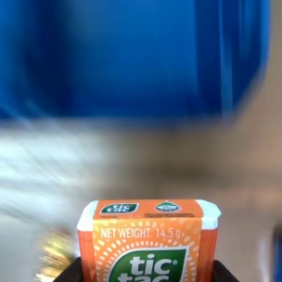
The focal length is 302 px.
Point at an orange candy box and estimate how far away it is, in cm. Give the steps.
Position in the image: (148, 245)
Edge pixels: (82, 266), (212, 266)
Span in pixels = 212 - 82 = 130 px
Physical span ≈ 3.4 cm
Distance from the camera = focal length · physical span / span in pixels = 302 · 3.4 / 130 = 7.9 cm
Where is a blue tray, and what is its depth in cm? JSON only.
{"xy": [38, 56], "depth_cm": 18.8}
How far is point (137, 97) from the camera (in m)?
0.196
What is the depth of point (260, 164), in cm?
20.8
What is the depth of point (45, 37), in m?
0.187
